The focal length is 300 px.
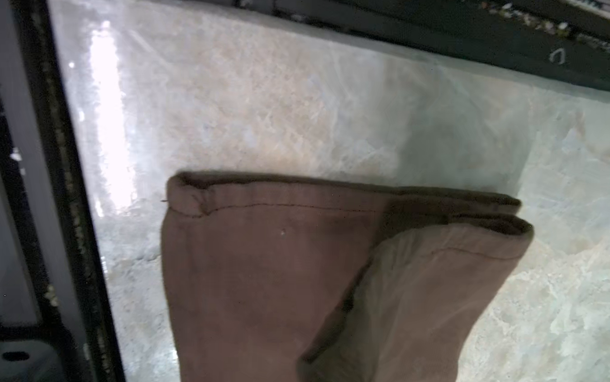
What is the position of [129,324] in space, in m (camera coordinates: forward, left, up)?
(0.187, 0.101, -0.074)

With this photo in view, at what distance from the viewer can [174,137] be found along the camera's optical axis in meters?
0.157

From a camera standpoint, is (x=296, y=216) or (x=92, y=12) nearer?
(x=92, y=12)

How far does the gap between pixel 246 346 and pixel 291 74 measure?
155 millimetres

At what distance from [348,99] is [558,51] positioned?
184 mm

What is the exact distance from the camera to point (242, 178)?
16.8 centimetres

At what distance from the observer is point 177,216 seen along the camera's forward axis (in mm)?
165

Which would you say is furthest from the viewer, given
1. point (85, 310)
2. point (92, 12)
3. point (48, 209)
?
point (85, 310)

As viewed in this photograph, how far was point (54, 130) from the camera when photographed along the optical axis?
154mm

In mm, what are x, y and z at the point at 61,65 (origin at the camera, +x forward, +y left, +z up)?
(144, 96, 46)

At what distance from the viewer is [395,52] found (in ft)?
0.521

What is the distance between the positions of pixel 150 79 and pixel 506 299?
11.18 inches

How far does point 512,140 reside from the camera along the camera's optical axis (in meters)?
0.183

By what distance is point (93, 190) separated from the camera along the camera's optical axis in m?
0.160

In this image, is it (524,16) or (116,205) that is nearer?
(116,205)

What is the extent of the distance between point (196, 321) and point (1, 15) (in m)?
0.147

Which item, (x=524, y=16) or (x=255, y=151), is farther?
(x=524, y=16)

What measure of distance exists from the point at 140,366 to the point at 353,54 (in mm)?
214

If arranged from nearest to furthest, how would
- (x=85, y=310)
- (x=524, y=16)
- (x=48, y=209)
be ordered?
(x=48, y=209), (x=85, y=310), (x=524, y=16)

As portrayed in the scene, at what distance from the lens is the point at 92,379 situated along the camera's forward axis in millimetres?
195

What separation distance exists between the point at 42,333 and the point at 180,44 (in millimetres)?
160

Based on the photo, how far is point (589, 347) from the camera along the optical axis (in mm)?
282

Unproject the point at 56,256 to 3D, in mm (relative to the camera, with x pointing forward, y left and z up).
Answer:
(168, 122, -32)
